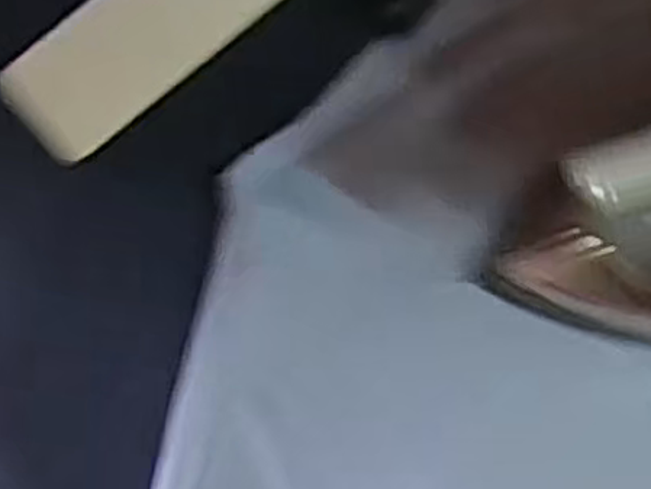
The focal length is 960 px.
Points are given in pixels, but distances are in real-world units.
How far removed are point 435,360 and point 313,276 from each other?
0.172 ft

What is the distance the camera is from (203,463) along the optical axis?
0.323 m

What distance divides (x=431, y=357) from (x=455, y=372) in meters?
0.010

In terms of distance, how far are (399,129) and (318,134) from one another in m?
0.030

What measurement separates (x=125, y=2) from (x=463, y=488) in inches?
8.39

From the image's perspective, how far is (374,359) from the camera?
0.335 metres

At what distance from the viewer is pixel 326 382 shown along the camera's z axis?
33.1 cm

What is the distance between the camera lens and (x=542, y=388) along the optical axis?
13.29 inches

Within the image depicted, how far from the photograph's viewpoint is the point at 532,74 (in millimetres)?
351

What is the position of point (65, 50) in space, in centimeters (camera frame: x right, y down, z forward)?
(-9.4, -7.0, 34.9)

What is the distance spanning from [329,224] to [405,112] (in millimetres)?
50

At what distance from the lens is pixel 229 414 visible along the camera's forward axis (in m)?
0.326

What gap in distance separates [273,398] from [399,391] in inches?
1.74

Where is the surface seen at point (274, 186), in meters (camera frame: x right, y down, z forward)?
(-0.018, -0.020, 0.335)

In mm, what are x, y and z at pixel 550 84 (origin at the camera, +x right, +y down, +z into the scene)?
(82, -58, 352)

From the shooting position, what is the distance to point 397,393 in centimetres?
33.4

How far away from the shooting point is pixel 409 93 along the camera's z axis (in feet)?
1.145

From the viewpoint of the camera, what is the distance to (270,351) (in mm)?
330
